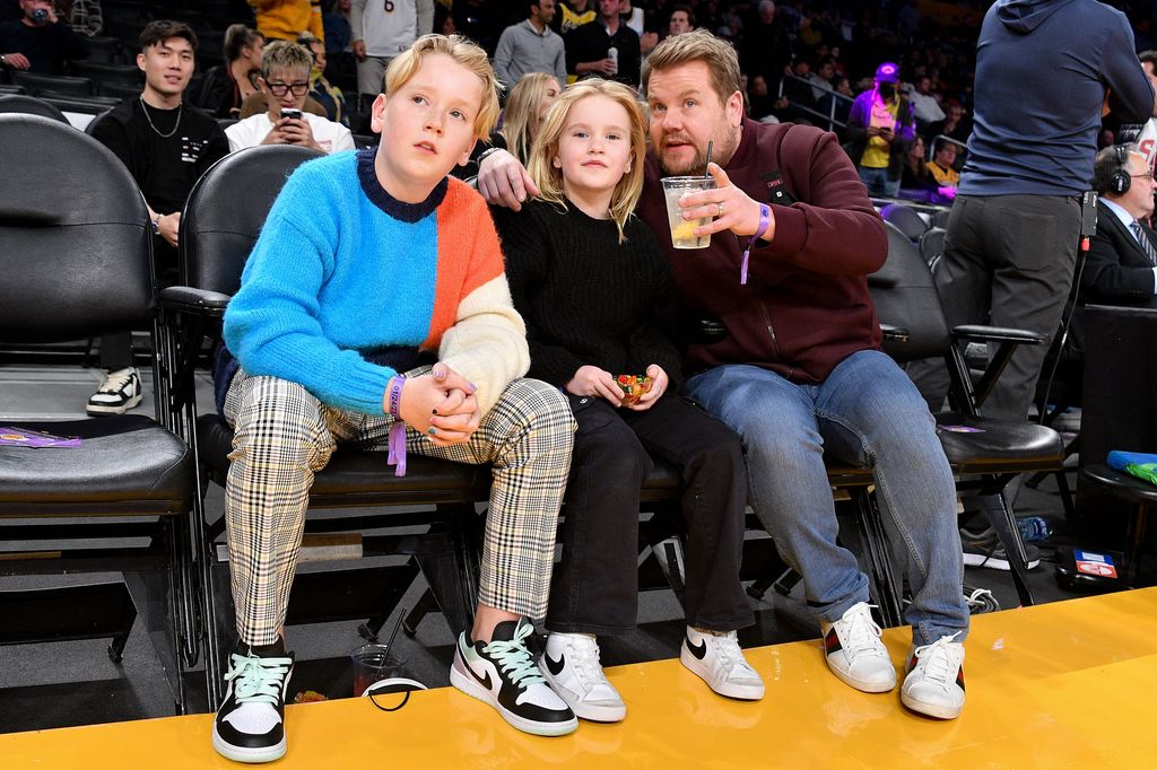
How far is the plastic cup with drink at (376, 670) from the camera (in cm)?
190.9
